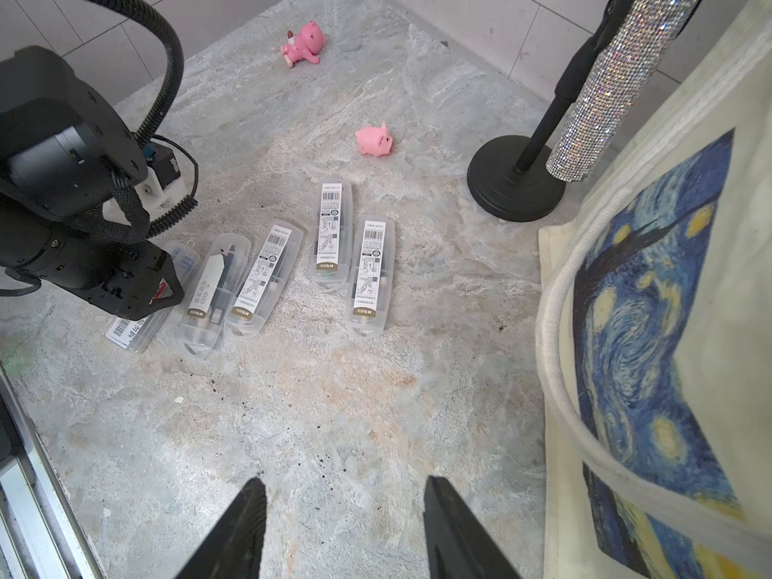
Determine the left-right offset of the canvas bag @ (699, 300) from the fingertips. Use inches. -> right by 6.4 in
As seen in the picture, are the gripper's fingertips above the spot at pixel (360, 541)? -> yes
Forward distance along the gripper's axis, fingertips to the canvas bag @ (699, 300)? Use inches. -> 2.9 in
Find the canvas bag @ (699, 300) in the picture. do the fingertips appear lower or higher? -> lower
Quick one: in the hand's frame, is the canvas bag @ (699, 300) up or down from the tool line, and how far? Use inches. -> up by 0.9 in
